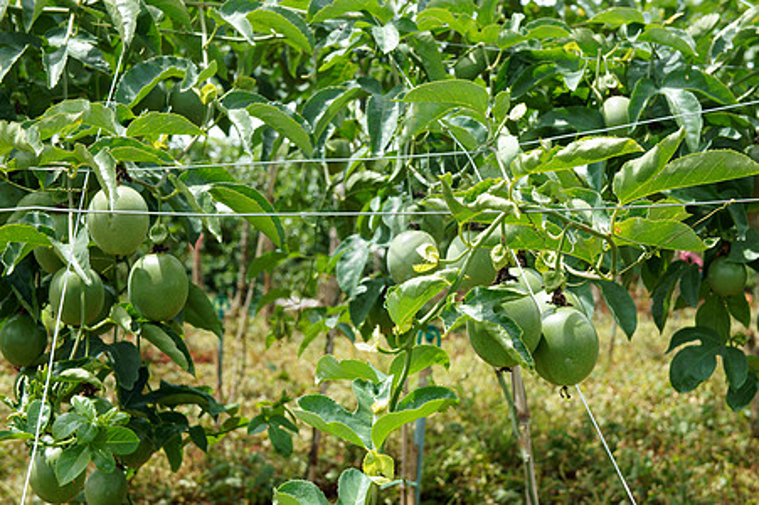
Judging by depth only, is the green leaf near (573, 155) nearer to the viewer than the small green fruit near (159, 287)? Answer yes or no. yes
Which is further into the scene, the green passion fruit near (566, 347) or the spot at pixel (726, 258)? I'd go with the spot at pixel (726, 258).
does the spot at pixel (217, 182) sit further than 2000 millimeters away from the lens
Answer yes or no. no
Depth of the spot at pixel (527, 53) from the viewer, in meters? About 1.379 meters.
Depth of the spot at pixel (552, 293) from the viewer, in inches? It's 38.6 inches away.
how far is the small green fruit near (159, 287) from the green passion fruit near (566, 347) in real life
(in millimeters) Somewhere around 433 millimeters.
